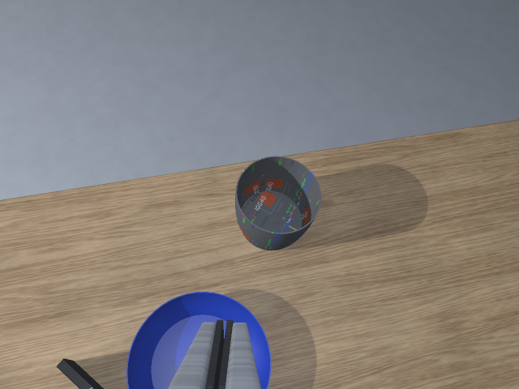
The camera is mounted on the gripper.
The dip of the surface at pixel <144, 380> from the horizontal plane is 46 degrees.
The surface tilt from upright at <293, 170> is 1 degree.
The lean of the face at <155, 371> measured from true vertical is 88 degrees.
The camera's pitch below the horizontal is 64 degrees.
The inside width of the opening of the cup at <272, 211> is 8.4 cm.
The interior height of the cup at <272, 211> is 6.9 cm.
